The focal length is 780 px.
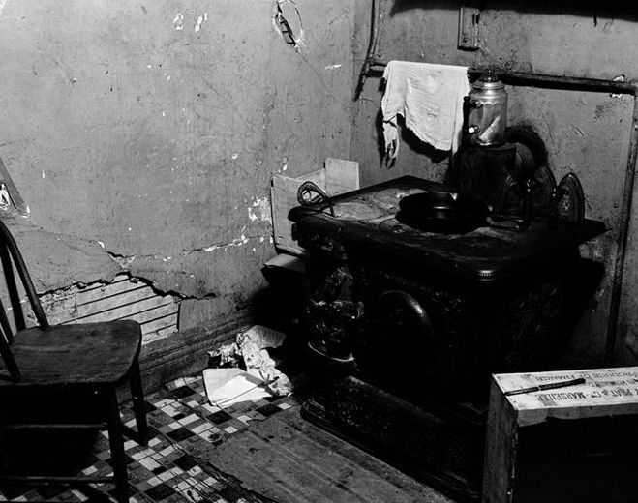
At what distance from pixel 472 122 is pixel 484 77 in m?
0.20

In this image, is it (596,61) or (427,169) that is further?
(427,169)

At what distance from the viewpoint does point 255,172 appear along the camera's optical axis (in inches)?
156

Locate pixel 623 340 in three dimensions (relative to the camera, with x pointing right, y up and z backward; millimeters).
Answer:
(1311, -385, -3346)

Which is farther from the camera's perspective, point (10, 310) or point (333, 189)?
point (333, 189)

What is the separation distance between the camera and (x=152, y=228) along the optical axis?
11.8ft

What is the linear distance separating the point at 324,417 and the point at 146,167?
4.52 ft

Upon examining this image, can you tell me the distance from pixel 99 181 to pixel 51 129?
0.31 m

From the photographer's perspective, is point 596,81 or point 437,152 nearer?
point 596,81

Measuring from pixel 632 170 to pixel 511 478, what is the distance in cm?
138

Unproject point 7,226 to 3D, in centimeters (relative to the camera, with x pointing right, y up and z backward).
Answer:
(-126, 10, -313)

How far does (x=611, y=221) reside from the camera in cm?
330

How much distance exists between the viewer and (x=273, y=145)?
13.2ft

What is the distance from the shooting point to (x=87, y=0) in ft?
10.3

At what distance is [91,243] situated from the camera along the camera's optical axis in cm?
340

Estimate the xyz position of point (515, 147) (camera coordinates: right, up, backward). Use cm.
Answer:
(87, 46, -343)

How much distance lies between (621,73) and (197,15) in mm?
1831

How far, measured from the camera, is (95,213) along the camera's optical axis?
3.38m

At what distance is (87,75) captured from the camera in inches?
126

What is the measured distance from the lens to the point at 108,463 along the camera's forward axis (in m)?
3.20

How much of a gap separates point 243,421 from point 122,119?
144 cm
